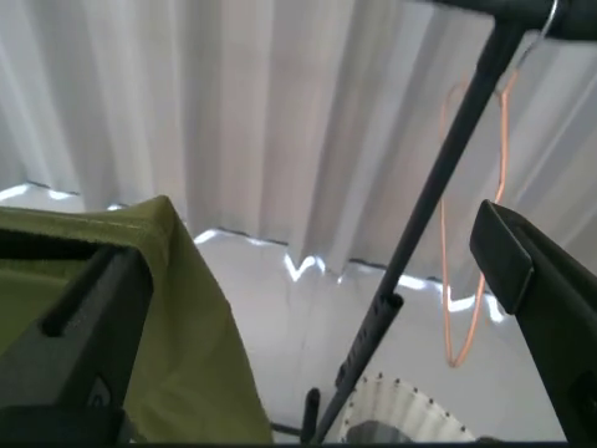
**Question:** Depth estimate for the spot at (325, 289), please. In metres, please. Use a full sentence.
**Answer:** The range from the camera to the spot at (325, 289) is 1.50 metres.

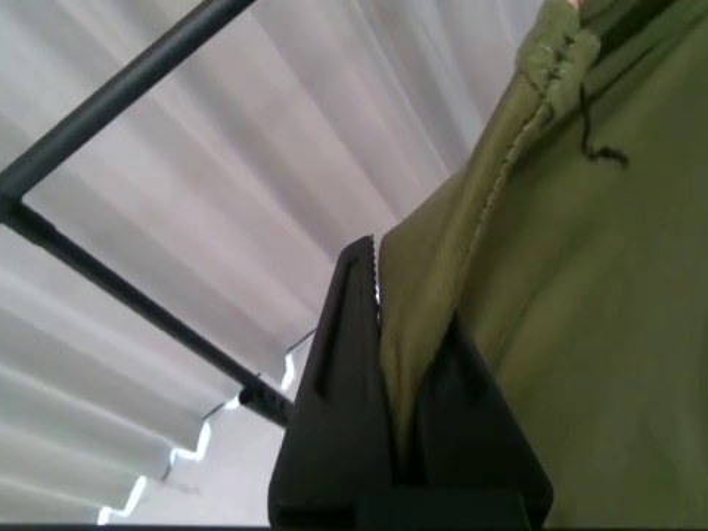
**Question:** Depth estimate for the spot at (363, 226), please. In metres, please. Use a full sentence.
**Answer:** The range from the camera to the spot at (363, 226) is 1.51 metres.

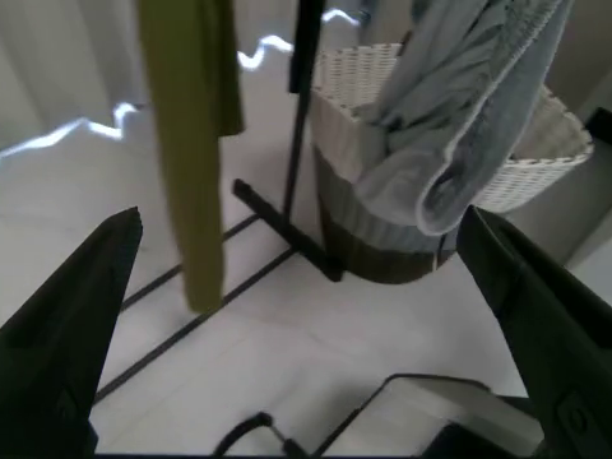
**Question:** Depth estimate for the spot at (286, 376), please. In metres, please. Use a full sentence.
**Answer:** The range from the camera to the spot at (286, 376) is 0.90 metres.

